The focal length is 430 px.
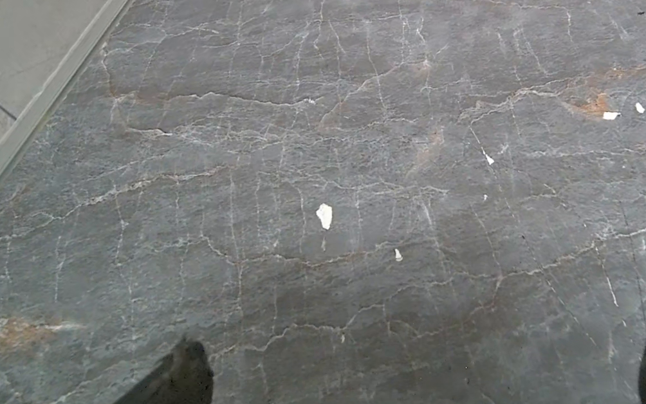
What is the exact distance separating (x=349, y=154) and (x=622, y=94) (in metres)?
0.126

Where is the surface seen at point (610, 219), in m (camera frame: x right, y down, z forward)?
(0.109, 0.008, 0.147)

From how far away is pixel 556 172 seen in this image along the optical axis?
16.1 centimetres

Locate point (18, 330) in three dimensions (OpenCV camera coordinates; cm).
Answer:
(-10.5, 4.1, 19.6)

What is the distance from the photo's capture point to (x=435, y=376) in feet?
0.478

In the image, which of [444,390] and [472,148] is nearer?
[444,390]

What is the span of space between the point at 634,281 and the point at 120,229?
200mm

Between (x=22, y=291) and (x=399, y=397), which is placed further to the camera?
(x=22, y=291)

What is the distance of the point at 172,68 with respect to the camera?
0.243 metres

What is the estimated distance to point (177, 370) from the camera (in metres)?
0.099

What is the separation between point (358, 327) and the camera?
160 millimetres

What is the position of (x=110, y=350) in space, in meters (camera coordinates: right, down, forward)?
(-0.070, 0.046, 0.182)

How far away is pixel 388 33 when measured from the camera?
0.713ft

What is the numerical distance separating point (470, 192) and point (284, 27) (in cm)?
13.7

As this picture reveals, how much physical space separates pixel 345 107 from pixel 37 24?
232 millimetres

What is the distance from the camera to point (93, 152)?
0.228 m

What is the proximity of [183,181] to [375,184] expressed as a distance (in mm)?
85

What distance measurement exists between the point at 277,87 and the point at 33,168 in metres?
0.113

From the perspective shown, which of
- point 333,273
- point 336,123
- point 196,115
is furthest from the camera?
point 196,115

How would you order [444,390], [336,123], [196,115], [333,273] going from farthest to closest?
[196,115] → [336,123] → [333,273] → [444,390]

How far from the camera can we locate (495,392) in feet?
0.454

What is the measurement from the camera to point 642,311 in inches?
5.22

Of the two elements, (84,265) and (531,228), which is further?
(84,265)
